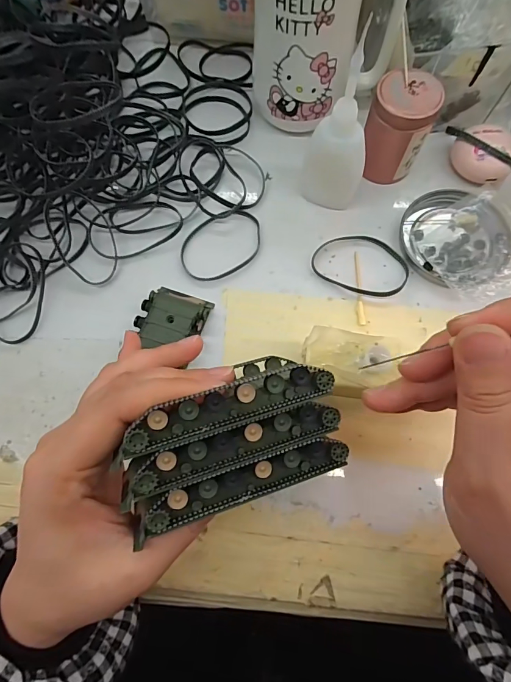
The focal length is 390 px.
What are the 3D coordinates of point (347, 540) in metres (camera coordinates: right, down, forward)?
(0.056, 0.120, 0.237)

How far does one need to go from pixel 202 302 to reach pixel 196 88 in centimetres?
20.8

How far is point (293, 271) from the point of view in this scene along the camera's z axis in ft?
0.965

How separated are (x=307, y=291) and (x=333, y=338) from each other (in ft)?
0.199

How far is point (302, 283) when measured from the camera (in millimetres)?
291

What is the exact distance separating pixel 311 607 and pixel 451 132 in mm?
358

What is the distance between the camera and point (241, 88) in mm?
346

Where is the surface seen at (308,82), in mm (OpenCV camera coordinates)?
(38, -188, 285)

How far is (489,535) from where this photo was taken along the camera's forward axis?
0.463ft

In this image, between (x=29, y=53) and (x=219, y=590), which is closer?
(x=219, y=590)

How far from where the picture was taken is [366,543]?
0.236m

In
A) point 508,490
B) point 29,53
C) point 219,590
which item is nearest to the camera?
point 508,490

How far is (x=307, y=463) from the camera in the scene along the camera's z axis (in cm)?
17.8

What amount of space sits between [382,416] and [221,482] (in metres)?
0.137

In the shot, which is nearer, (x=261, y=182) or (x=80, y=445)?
(x=80, y=445)

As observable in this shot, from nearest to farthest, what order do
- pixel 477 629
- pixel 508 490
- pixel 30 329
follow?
pixel 508 490 → pixel 477 629 → pixel 30 329

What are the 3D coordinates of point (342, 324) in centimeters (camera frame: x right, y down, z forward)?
(6.2, -1.2, 27.9)

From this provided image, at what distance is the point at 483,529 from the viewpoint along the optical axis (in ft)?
0.465

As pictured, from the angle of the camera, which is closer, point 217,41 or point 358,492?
point 358,492

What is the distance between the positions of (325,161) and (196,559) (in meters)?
0.272

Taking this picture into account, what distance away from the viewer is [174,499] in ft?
0.522

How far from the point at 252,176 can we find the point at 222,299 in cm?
10.8

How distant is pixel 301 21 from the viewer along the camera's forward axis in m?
0.247
